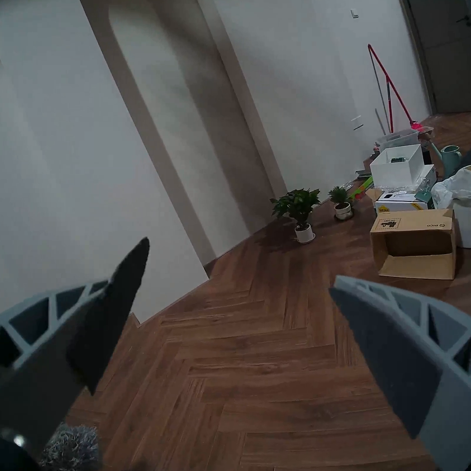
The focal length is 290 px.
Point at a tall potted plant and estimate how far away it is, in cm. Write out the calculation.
Pixel: (297, 202)
Opposite edges: (294, 190), (299, 242)
Size in pixels = sqrt((299 - 294)^2 + (242 - 190)^2) = 52 px
Real size ≈ 34.9 cm
Distance from the camera = focal length * real size / size in pixels = 290 * 34.9 / 52 = 194.6 cm
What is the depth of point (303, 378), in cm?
93.8
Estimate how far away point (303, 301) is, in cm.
129.6
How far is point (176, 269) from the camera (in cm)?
172.7
